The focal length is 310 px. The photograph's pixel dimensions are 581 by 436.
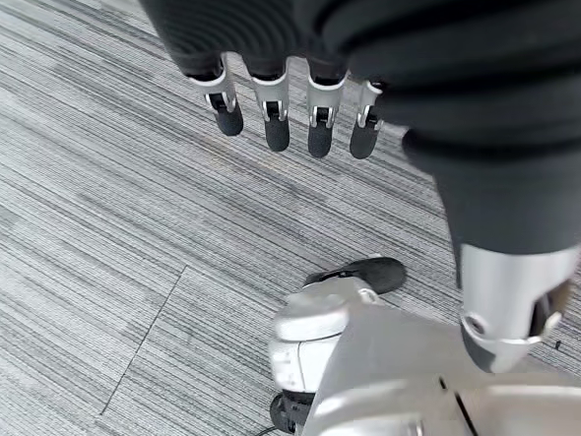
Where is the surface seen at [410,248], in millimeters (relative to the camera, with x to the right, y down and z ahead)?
(240, 62, 609)

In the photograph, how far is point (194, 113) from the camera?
681 millimetres

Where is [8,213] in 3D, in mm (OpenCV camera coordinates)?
(-572, -9, 643)

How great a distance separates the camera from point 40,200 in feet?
2.12

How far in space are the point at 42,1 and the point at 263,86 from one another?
925 mm

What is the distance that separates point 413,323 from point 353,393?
0.07 m

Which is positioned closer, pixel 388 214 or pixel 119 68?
pixel 388 214

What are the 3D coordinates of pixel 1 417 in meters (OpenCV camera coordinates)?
(-0.540, 0.374, 0.565)

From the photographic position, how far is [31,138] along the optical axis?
0.68 meters

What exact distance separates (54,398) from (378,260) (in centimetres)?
66.1

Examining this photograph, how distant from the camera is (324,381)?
178 millimetres

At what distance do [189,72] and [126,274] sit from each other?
0.59 m

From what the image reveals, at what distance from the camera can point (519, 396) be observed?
0.393ft

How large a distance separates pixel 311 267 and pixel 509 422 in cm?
49.5

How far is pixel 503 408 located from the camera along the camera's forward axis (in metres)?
0.12

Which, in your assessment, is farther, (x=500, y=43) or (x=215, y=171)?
(x=215, y=171)

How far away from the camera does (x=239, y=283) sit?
0.60 m

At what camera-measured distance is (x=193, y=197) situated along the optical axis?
641 millimetres

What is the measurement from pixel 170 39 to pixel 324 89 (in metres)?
0.08

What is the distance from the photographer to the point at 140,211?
63.8 centimetres

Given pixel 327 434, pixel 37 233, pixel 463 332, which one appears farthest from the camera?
pixel 37 233

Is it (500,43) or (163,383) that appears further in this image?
(163,383)

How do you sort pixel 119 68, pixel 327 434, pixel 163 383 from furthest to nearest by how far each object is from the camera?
pixel 119 68 > pixel 163 383 > pixel 327 434
